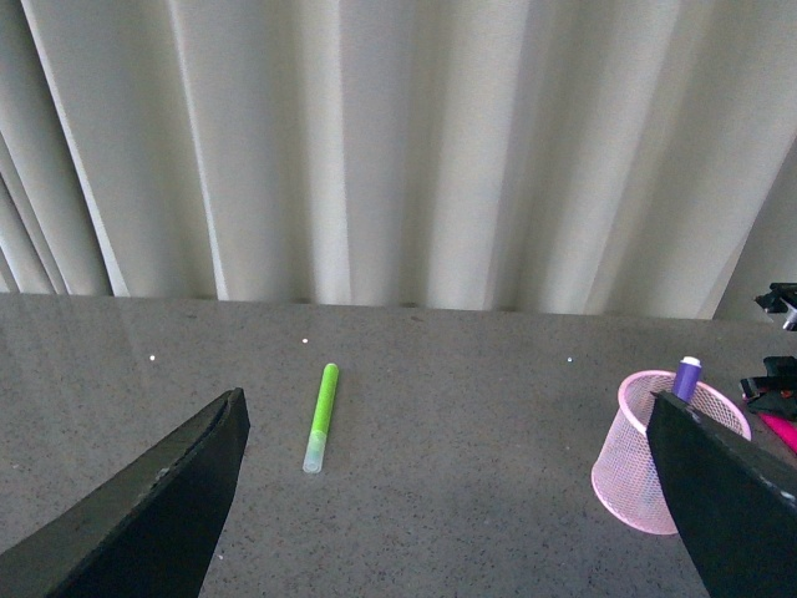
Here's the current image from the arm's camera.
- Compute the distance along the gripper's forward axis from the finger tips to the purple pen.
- Approximately 23.0 centimetres.
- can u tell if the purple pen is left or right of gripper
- Right.
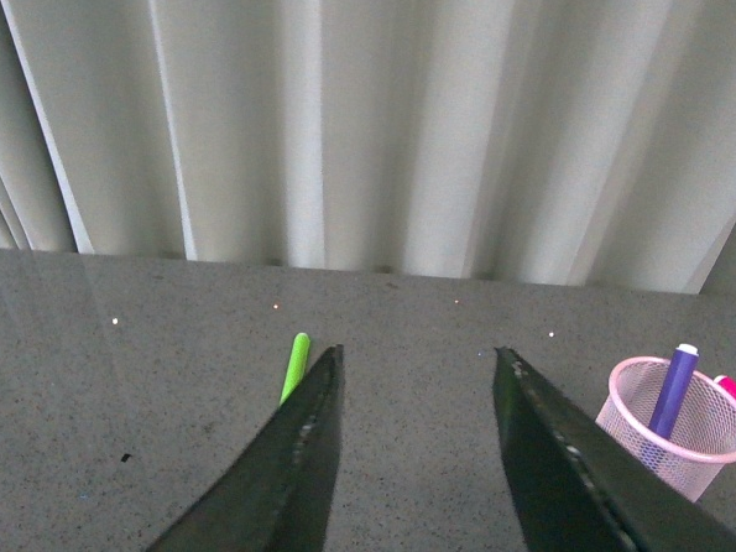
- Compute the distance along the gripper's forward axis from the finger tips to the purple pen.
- Approximately 19.6 centimetres.
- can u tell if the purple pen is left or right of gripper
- Right.
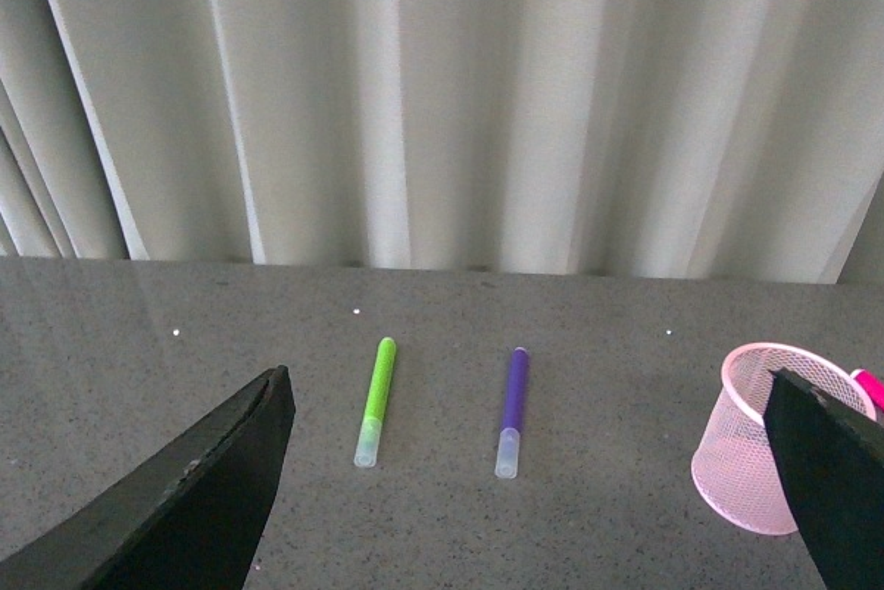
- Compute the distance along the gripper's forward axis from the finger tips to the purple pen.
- Approximately 23.2 centimetres.
